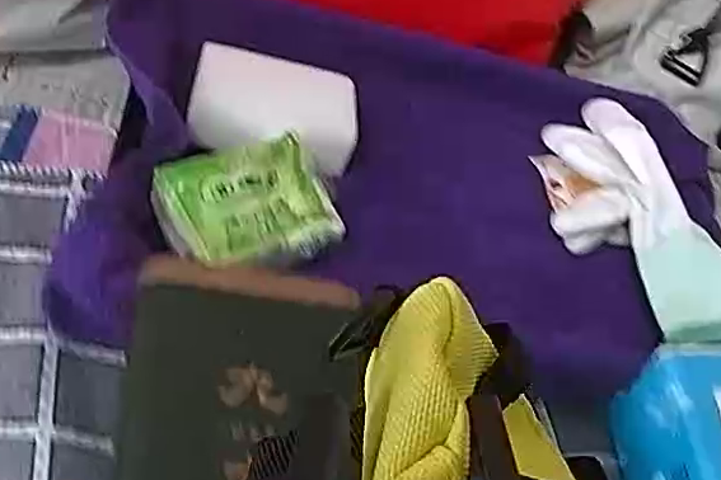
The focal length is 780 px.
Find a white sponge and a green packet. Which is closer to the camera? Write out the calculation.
White sponge: at (272, 93), depth ≈ 37.3 cm
Green packet: at (248, 196), depth ≈ 32.1 cm
Comparison: 32.1 < 37.3
Closer: green packet
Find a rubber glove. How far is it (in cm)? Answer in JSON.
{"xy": [696, 296], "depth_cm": 37.2}
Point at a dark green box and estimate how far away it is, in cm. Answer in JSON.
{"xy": [207, 419], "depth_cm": 22.2}
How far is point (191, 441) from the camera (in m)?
0.216
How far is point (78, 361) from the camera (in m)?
0.278
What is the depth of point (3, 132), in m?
0.337
